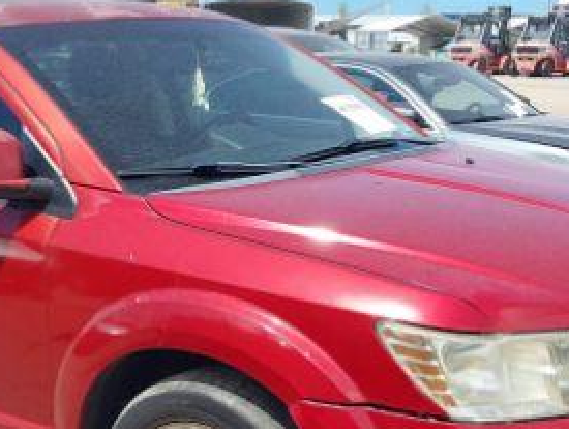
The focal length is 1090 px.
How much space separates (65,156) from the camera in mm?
3195

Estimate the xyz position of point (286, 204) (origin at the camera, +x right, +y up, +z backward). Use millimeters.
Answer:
(4, 27, -2995)

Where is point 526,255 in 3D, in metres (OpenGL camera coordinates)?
(0.60, -0.10, -2.76)

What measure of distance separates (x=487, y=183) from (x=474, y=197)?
0.72ft

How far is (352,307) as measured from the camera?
257 centimetres

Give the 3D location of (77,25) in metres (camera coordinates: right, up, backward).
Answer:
(-0.69, 0.63, -3.69)

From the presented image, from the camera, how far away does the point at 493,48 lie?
48960mm

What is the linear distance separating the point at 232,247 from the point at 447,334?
615mm

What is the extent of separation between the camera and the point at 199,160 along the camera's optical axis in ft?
10.9

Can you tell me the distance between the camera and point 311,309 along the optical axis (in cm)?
262

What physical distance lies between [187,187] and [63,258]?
0.41 m

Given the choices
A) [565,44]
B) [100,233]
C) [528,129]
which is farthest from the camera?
[565,44]

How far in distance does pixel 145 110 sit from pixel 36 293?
27.3 inches

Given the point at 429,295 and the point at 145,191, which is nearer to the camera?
the point at 429,295

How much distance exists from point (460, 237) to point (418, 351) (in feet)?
1.40

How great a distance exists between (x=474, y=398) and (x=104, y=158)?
132 cm

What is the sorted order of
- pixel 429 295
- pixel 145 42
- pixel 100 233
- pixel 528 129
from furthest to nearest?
pixel 528 129 → pixel 145 42 → pixel 100 233 → pixel 429 295

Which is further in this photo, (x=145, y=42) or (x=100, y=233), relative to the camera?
(x=145, y=42)

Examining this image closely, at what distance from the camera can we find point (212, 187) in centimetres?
314

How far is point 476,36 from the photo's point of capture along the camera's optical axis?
53.0m

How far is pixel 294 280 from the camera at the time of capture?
2.66 metres

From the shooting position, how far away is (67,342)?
3079 mm

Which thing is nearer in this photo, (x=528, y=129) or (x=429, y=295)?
(x=429, y=295)
